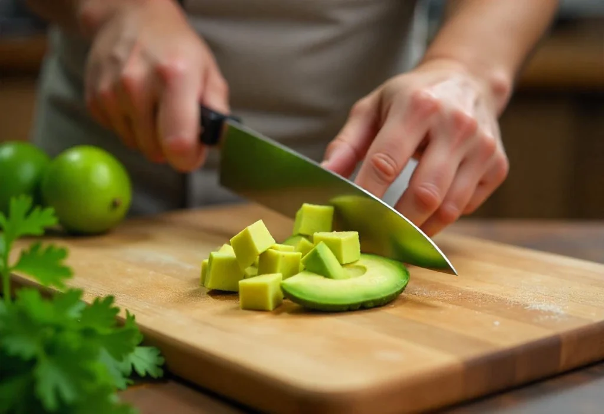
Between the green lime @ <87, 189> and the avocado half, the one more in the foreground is the avocado half.
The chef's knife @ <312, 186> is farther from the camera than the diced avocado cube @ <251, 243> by 110 mm.
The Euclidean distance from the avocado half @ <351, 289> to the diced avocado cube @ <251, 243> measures 64 mm.
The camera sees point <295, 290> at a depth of 651 mm.
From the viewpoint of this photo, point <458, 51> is 832 mm away.
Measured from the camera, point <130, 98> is 867 mm away.
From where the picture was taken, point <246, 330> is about 627 mm away.
